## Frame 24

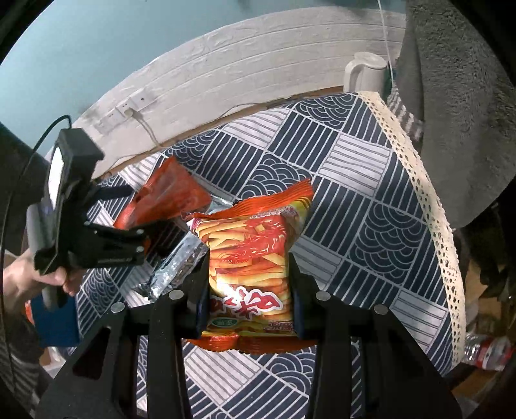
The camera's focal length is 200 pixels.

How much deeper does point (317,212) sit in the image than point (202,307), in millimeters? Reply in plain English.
141 mm more distance.
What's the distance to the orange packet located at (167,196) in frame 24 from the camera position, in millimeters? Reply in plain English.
That's 247 mm.
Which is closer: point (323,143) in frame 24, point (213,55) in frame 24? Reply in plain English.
The nearer one is point (323,143) in frame 24.
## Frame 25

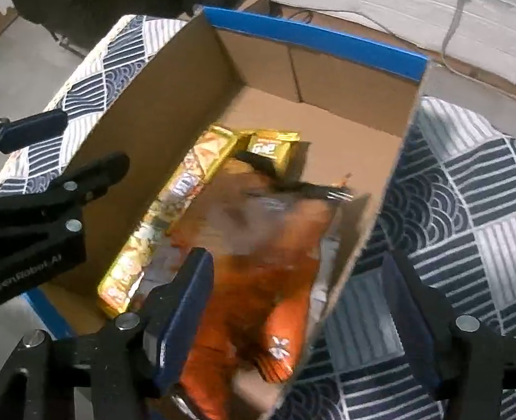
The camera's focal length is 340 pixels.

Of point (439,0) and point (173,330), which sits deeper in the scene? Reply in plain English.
I'd go with point (439,0).
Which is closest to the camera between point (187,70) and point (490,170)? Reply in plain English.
Point (490,170) is nearer the lens.
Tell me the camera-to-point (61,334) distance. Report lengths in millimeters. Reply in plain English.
It's about 198 mm away.
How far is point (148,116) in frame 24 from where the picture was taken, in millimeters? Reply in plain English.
716 mm from the camera.
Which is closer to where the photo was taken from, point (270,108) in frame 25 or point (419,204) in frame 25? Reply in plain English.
Point (419,204) in frame 25 is nearer.
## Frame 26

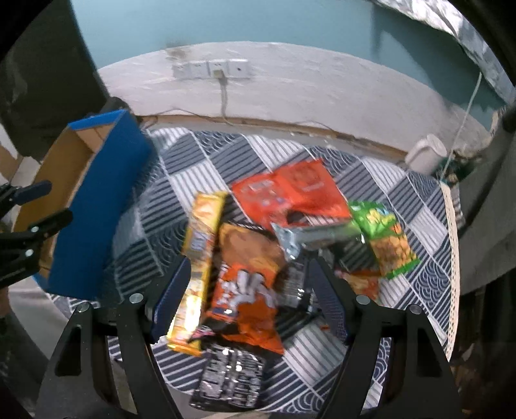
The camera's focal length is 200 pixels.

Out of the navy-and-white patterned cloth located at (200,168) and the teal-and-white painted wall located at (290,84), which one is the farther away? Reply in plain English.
The teal-and-white painted wall, I'd say.
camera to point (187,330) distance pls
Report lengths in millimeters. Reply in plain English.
About 193 mm.
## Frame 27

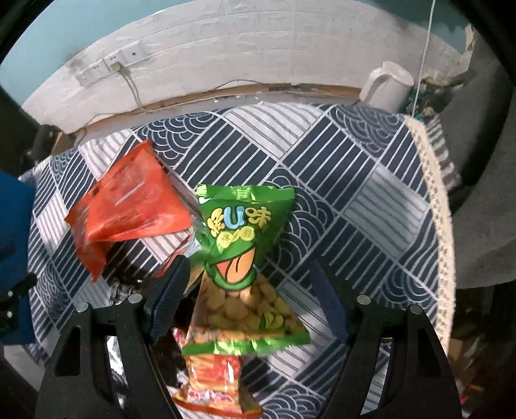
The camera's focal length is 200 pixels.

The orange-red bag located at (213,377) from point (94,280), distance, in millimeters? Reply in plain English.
Around 151 mm.
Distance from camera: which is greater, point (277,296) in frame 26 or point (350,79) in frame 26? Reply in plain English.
The more distant is point (350,79) in frame 26.
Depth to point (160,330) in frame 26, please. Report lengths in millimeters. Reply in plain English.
It's roughly 64 mm from the lens.
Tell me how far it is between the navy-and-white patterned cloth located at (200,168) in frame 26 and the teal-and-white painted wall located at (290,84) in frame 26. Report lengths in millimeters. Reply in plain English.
Around 592 mm.
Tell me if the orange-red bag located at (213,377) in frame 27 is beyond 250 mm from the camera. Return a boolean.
false
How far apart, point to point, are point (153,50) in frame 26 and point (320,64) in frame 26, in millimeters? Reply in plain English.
It comes to 688 mm.
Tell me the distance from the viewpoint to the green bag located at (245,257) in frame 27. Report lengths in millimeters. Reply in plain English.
111 mm from the camera.
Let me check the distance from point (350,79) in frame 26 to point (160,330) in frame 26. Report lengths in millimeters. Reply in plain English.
About 832 mm.
